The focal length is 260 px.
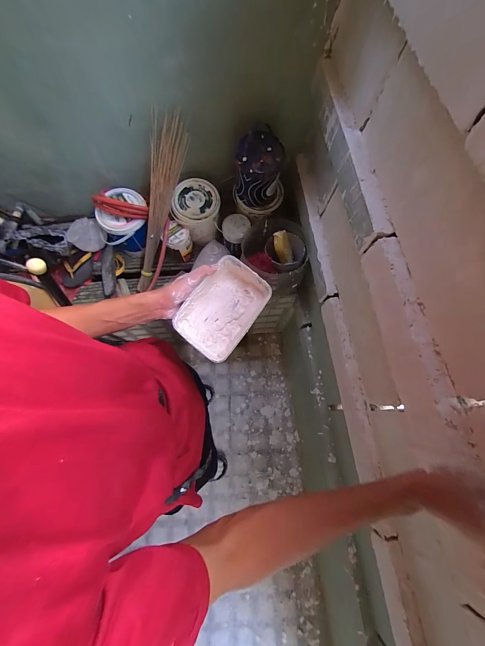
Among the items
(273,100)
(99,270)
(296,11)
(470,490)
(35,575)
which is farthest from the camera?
(99,270)

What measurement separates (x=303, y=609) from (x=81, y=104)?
202.6cm

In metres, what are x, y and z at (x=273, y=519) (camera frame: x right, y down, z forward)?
(0.041, 0.259, 0.342)

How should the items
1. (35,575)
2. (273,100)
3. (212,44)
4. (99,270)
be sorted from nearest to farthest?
(35,575) < (212,44) < (273,100) < (99,270)

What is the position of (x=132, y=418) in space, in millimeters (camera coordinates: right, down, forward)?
(-135, 118, 320)

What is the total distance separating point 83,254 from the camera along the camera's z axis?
1014 mm

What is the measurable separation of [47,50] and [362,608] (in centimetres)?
171.9

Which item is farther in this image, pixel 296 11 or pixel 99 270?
pixel 99 270

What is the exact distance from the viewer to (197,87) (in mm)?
795

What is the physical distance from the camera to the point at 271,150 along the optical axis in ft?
2.562

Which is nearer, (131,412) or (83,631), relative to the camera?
(83,631)

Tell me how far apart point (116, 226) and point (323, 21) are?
792 mm

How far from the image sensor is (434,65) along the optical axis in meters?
0.362

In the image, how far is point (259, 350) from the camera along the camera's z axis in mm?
1514

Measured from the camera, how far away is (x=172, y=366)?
49.4cm

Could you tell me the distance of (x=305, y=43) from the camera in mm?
674

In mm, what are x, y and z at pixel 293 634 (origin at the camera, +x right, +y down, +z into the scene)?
(217, 1330, 1109)

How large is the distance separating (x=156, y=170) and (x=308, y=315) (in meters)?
0.724

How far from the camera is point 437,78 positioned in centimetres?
35.8

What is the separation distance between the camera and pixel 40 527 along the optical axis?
0.562 ft

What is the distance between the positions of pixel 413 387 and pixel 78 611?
51.9 cm

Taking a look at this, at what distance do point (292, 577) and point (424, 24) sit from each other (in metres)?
1.780

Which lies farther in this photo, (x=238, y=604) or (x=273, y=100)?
(x=238, y=604)
